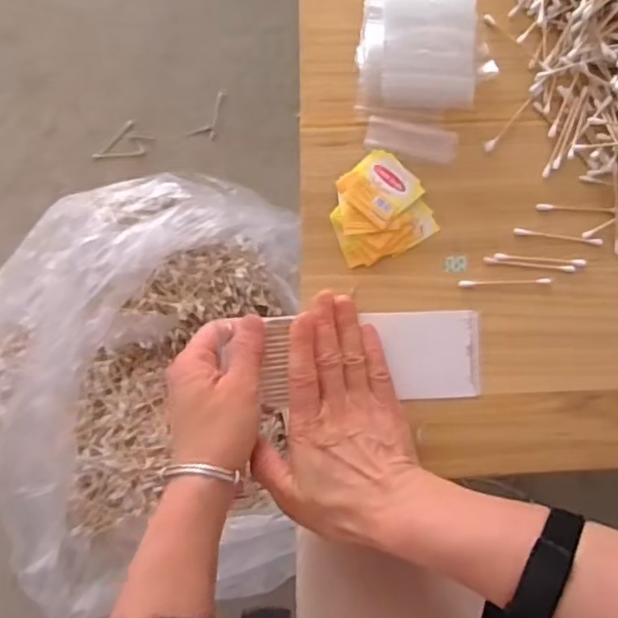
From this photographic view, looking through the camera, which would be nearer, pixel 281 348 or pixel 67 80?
pixel 281 348

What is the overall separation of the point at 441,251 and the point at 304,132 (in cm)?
13.1

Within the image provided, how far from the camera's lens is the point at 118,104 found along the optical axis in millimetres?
953

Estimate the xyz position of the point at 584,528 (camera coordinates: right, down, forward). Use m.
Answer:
(0.157, 0.123, 0.332)

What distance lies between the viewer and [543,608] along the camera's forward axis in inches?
12.54

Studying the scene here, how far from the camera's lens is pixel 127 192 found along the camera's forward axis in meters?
0.84

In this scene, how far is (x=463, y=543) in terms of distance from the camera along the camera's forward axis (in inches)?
13.81

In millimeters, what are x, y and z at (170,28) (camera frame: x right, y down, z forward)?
(-191, -421, 961)

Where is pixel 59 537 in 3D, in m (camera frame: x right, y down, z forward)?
(-0.266, 0.254, 0.800)

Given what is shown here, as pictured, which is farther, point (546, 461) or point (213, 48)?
point (213, 48)

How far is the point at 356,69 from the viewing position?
448mm

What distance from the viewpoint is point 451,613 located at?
1.347 ft

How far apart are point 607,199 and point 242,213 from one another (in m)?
0.49

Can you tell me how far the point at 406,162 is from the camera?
44.7 cm

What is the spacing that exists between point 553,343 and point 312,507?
0.20 metres

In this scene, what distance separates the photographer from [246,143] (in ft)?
3.02

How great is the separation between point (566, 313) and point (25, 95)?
2.810ft

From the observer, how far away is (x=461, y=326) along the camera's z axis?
0.43 m

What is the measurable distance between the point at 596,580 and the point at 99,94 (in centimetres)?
90.5

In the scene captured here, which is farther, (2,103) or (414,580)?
(2,103)

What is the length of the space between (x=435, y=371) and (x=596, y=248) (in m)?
0.15
